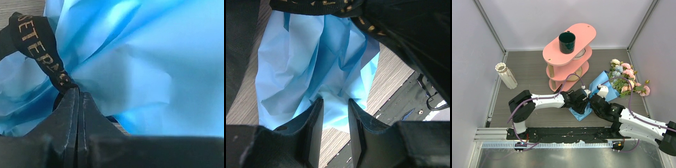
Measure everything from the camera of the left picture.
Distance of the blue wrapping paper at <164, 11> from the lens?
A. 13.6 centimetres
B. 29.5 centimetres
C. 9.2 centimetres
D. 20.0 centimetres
A.
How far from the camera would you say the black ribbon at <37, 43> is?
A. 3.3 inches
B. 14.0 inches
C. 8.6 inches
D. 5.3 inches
D.
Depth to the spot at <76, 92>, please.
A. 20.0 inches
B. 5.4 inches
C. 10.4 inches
B.
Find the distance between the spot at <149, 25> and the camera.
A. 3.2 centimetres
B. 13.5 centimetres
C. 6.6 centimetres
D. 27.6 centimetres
B.
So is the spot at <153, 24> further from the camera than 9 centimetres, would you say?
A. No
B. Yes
B.
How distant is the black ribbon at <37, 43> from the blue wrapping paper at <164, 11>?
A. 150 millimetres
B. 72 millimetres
B.
